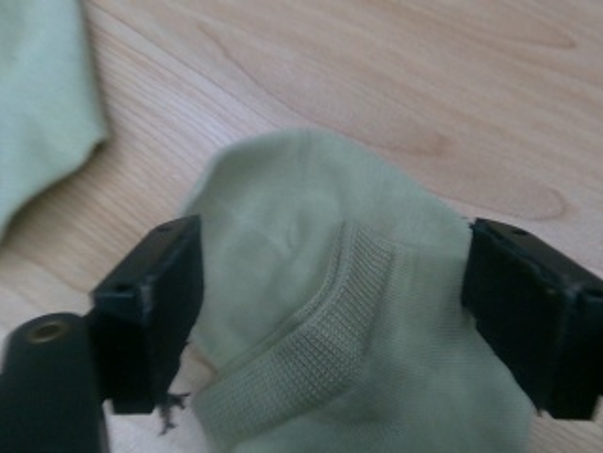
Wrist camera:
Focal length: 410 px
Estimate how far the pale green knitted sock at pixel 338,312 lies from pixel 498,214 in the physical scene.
around 0.068 m
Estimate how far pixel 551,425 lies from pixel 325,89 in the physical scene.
around 0.115 m
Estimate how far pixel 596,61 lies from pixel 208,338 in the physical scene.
around 0.163 m
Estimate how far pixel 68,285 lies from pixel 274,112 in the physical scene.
around 0.084 m
